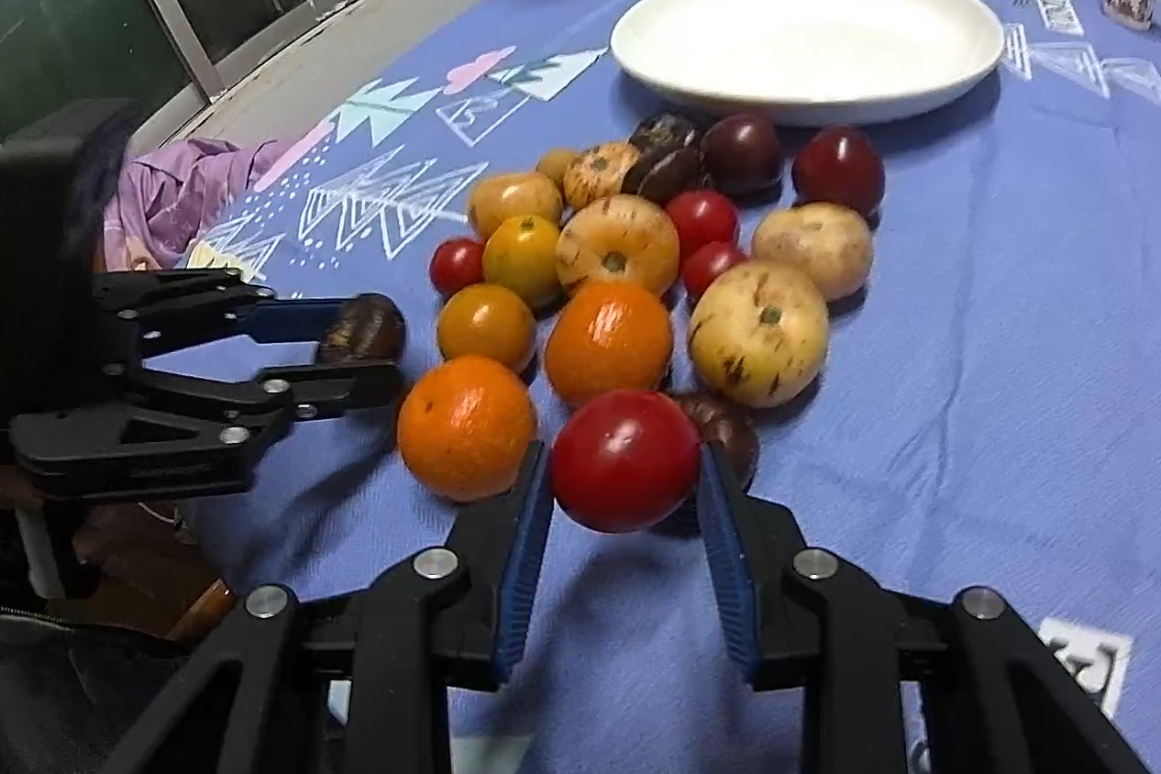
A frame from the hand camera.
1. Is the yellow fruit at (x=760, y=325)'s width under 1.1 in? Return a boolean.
false
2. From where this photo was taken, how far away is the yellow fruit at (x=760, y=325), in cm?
16.3 cm
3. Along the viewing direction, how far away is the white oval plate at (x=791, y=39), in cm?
35.2 cm
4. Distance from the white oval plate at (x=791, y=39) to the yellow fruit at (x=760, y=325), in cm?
28.6 cm
